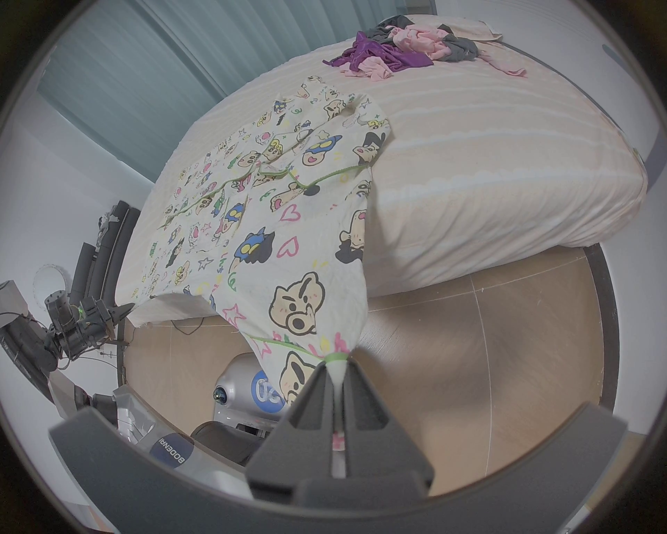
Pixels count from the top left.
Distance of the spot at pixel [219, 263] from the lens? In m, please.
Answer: 0.18 metres
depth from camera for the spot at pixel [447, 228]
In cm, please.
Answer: 18 centimetres
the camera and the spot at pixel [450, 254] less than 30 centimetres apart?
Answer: Yes
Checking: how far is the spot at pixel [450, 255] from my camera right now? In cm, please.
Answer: 22 centimetres
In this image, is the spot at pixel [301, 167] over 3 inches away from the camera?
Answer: Yes
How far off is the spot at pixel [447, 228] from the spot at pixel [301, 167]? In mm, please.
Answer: 182 millimetres
